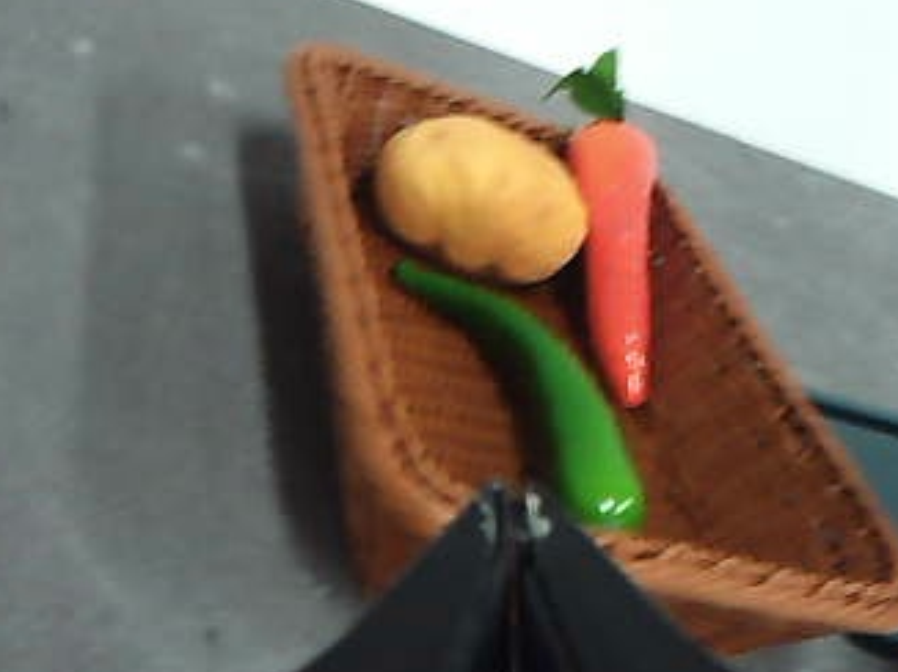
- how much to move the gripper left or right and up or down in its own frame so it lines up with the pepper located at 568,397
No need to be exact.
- Right: 19 millimetres, then down: 121 millimetres.
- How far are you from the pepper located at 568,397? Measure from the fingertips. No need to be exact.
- 303 millimetres.
